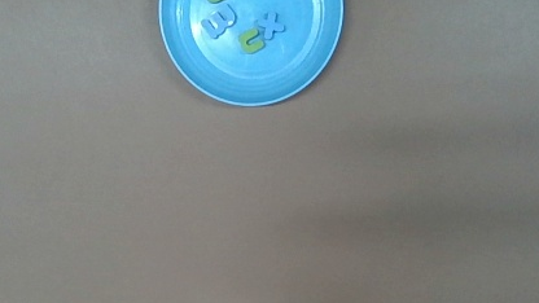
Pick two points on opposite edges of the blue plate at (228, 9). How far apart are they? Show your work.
Actual size: about 19.9 cm
Opposite edges: (160, 9), (342, 9)
Size in pixels = 342 - 160 = 182 px
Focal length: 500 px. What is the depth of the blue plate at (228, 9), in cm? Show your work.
Depth = focal length * actual size / size in pixels = 500 * 19.9 / 182 = 54.7 cm
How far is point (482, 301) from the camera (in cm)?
64.4
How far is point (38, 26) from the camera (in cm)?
57.4
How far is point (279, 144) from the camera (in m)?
0.600
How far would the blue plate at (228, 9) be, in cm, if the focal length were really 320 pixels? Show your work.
Depth = focal length * actual size / size in pixels = 320 * 19.9 / 182 = 35.0 cm
